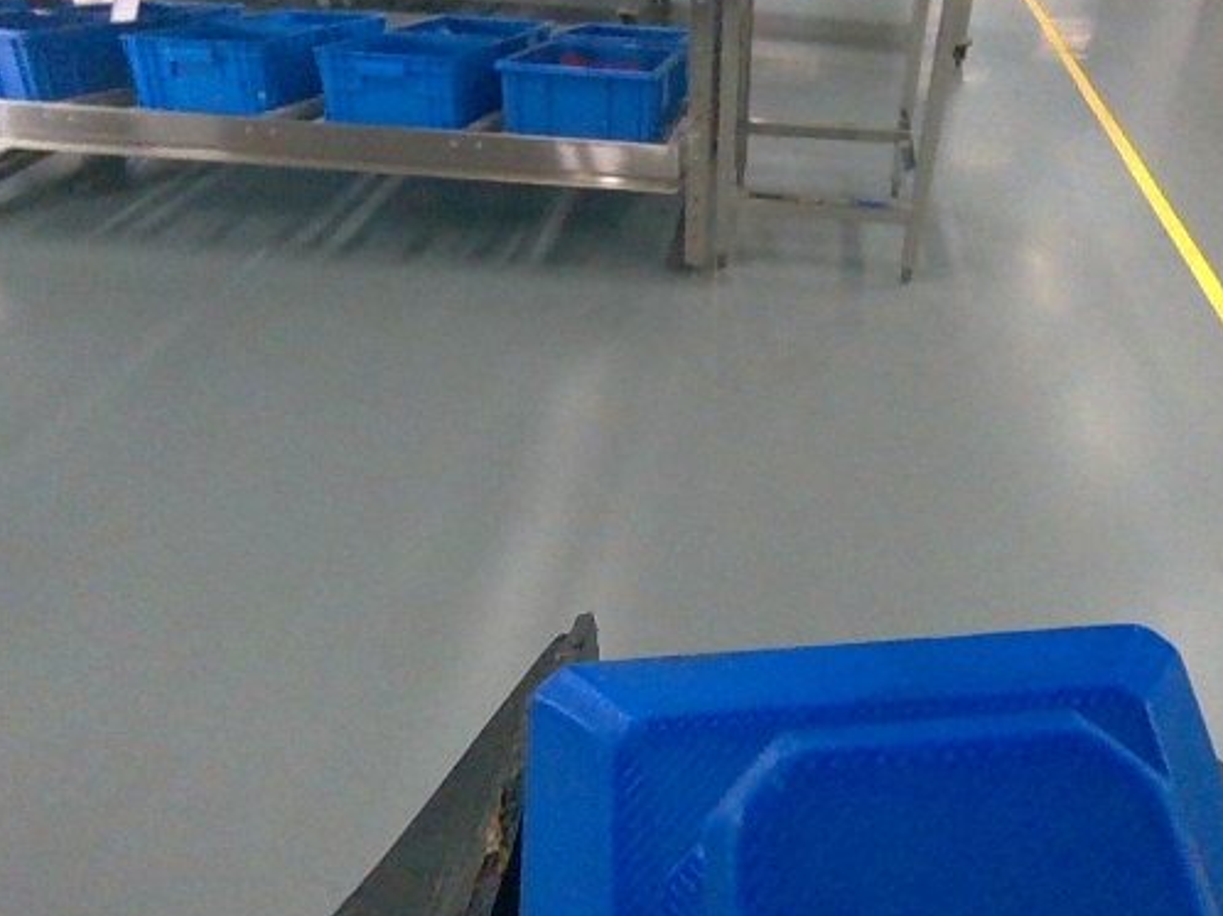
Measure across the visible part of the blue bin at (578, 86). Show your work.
Actual span: about 35.6 cm
Endpoints: (505, 82), (672, 93)
Apparent span = sqrt((672 - 505)^2 + (93 - 82)^2) = 167 px
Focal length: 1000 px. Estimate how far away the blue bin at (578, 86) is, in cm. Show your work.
Depth = focal length * actual span / apparent span = 1000 * 35.6 / 167 = 213.2 cm
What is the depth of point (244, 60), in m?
2.18
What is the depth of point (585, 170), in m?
2.17
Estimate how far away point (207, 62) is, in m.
2.17
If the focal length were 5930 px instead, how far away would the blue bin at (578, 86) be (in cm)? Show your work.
Depth = focal length * actual span / apparent span = 5930 * 35.6 / 167 = 1264.1 cm
